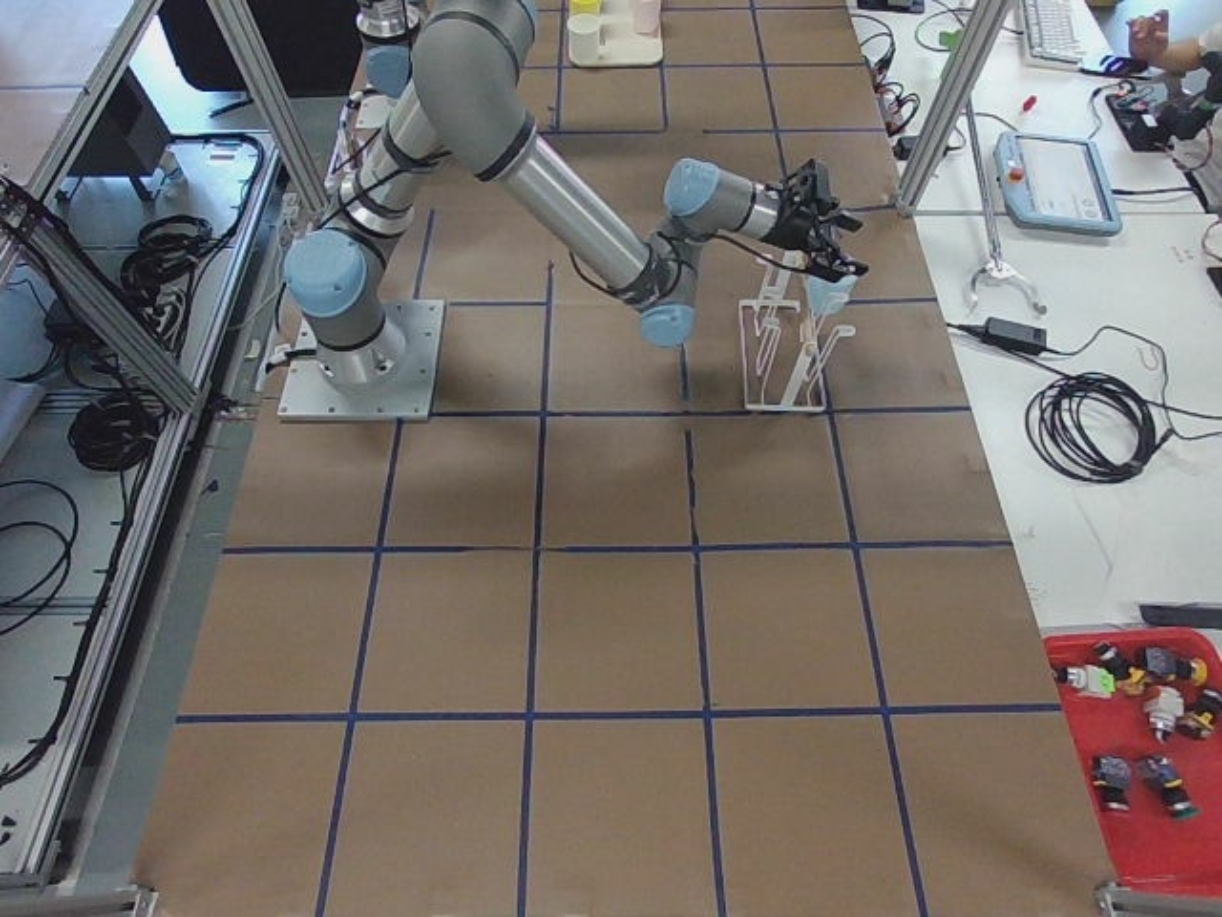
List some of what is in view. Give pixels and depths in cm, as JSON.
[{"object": "blue plastic cup", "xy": [823, 297], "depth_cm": 113.6}, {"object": "pale green plastic cup", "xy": [585, 35], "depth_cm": 159.7}, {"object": "white wire cup rack", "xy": [785, 346], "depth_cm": 123.7}, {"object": "teach pendant tablet", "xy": [1058, 182], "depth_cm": 151.8}, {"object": "white keyboard", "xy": [1075, 39], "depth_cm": 176.8}, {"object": "coiled black cable", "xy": [1091, 426], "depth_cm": 123.6}]
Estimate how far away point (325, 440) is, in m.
1.156
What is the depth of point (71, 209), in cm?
237.2
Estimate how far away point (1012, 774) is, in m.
0.902
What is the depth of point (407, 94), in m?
0.909
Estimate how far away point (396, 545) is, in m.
1.067
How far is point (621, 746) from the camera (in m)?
0.927
